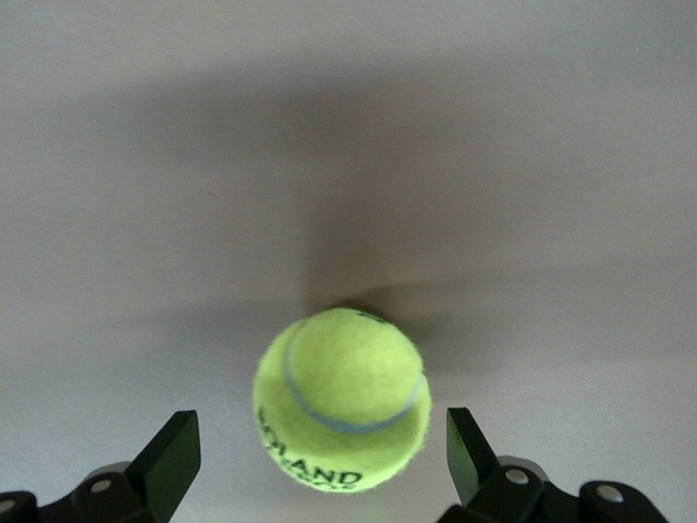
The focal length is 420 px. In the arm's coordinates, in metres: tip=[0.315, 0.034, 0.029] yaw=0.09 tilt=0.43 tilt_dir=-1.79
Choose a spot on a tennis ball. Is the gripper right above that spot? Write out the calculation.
Tennis ball: pixel (340, 400)
Going straight down, the gripper lands at: (323, 416)
Error right in the image ≈ 0.009 m
Error up in the image ≈ 0.024 m
Image right, in the arm's axes = (cos(yaw), sin(yaw)) = (cos(0.09), sin(0.09)) = (0.996, 0.090)
Image up, in the arm's axes = (-sin(yaw), cos(yaw)) = (-0.090, 0.996)
Move = error right · image right + error up · image up = 0.009 · (0.996, 0.090) + 0.024 · (-0.090, 0.996) = (0.007, 0.025) m
Goal = tip + move = (0.315, 0.034) + (0.007, 0.025) = (0.322, 0.059) m
Length of the move = √(0.007² + 0.025²) = 0.026 m
Lined up (within 0.02 m)? 0.026 ≥ 0.02, so no
